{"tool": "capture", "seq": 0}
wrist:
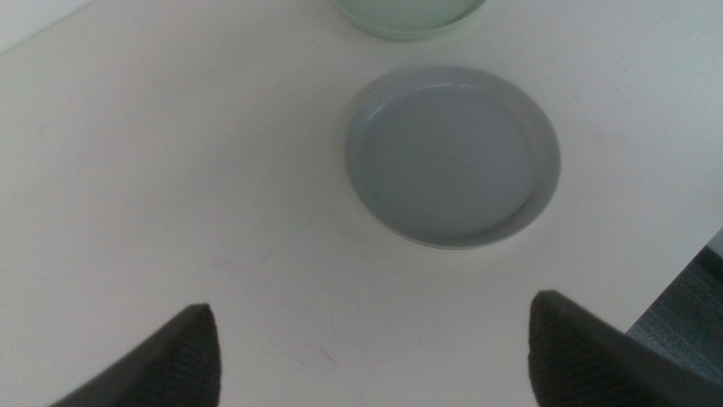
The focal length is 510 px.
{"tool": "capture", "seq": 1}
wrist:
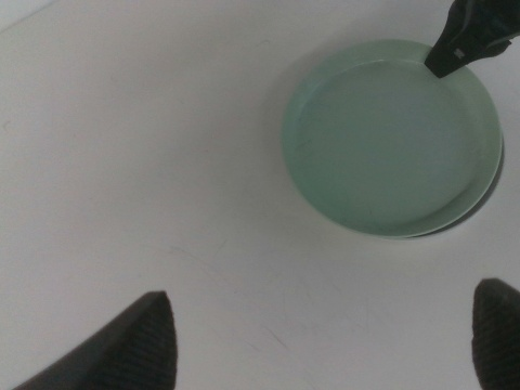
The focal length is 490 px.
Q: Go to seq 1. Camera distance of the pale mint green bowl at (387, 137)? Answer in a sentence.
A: The scene depth at the pale mint green bowl at (387, 137) is 0.458 metres.
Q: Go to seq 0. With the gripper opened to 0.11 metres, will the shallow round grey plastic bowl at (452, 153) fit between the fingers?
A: nope
